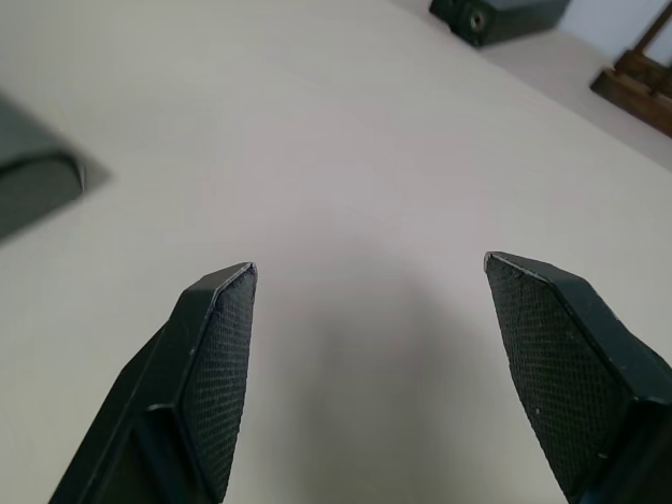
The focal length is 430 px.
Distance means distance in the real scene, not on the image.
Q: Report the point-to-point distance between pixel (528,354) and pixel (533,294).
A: ~0.5 inches.
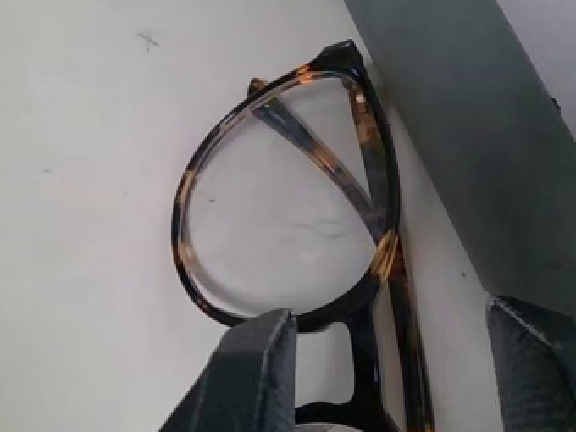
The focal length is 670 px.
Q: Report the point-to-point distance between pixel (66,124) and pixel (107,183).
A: ~0.6 inches.
